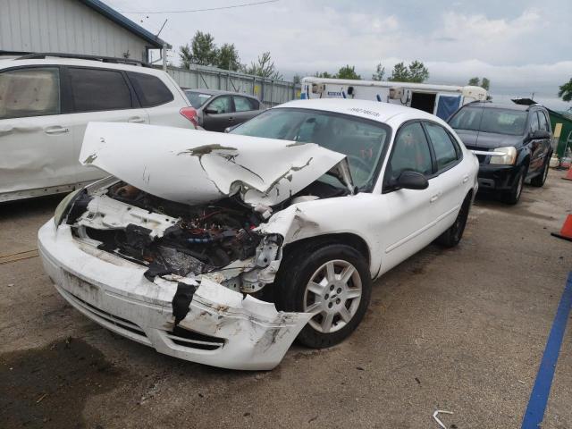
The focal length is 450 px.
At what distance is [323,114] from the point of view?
12.8ft

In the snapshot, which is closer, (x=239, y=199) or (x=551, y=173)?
(x=239, y=199)

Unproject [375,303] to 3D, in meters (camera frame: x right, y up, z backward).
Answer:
(0.77, -0.76, -3.83)

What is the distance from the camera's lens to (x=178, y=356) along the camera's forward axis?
2.39 meters

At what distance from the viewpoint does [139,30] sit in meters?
13.1

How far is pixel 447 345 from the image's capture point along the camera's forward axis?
10.7 feet

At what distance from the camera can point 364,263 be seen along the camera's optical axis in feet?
10.0

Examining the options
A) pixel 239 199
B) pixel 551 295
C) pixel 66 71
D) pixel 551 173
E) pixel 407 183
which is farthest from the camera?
pixel 551 173

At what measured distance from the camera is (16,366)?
2611 millimetres

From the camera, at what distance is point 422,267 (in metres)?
4.80

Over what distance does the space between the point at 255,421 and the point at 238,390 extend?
258 millimetres

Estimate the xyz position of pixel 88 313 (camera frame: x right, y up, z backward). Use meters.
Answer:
(-1.16, -0.58, -2.61)

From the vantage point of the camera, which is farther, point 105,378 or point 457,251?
point 457,251

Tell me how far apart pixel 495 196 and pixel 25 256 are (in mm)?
7639

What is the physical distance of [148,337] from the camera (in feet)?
7.77

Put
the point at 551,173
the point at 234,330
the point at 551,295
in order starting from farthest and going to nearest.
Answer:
the point at 551,173 > the point at 551,295 > the point at 234,330

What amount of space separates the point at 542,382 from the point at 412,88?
11650mm

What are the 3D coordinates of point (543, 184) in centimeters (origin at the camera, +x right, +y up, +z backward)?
(662, 77, -1143)

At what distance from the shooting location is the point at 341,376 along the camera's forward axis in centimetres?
275

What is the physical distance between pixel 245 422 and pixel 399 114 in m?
2.80

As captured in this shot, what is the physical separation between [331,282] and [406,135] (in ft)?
5.47

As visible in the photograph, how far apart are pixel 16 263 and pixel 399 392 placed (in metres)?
3.43

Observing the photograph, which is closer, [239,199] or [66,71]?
[239,199]
